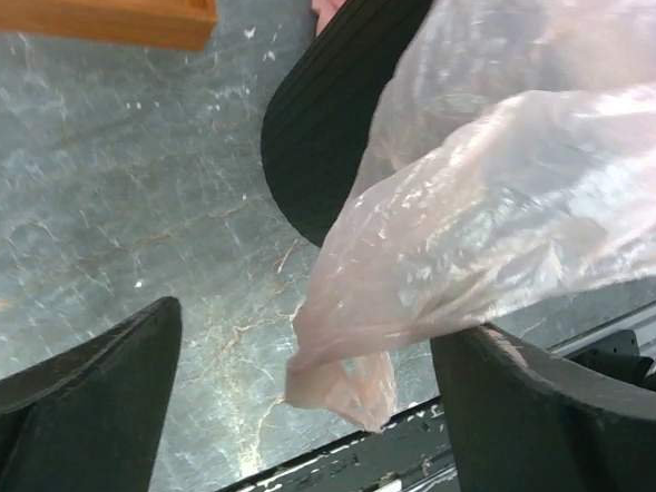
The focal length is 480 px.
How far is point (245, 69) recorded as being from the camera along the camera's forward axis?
1.301 ft

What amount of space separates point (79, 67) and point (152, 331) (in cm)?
28.9

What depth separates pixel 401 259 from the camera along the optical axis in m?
0.113

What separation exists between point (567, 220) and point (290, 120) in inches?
10.23

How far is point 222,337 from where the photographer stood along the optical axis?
36.2 centimetres

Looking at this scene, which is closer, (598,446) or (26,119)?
(598,446)

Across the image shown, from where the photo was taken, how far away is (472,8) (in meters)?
0.142

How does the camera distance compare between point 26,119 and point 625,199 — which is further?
point 26,119

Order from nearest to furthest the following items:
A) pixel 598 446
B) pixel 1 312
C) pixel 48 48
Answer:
1. pixel 598 446
2. pixel 1 312
3. pixel 48 48

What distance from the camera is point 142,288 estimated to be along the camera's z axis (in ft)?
1.106

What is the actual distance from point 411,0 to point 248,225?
0.718 feet

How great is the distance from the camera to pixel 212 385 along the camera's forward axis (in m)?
0.355

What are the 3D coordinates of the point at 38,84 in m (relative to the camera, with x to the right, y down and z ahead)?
(-0.198, -0.110, 0.318)

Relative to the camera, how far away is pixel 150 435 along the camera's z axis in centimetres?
12.0

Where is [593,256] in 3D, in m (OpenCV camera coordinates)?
(0.056, 0.002, 0.104)

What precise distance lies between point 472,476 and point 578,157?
0.077 meters

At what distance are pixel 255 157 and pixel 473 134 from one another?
297mm

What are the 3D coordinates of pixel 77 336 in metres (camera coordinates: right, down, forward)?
(-0.168, 0.061, 0.313)

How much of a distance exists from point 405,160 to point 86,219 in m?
0.257

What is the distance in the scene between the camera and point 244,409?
36.5cm

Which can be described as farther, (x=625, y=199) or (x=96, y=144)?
(x=96, y=144)

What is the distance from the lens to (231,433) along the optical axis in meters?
0.357

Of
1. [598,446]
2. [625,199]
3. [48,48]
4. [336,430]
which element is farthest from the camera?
[336,430]
